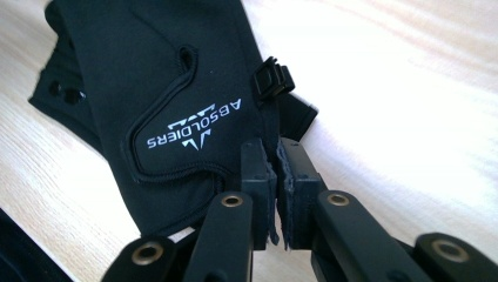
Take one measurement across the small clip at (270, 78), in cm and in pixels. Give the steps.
Physical span ~ 1.4 cm
Opposite edges: (263, 62), (277, 94)
Span in pixels = sqrt((277 - 263)**2 + (94 - 62)**2) = 35 px
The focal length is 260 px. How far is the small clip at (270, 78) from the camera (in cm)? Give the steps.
Depth = focal length * physical span / span in pixels = 260 * 1.4 / 35 = 10.4 cm
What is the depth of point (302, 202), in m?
0.076
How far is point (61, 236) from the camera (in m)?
0.153
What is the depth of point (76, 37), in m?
0.160
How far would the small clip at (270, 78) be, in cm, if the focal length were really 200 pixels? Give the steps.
Depth = focal length * physical span / span in pixels = 200 * 1.4 / 35 = 8.0 cm
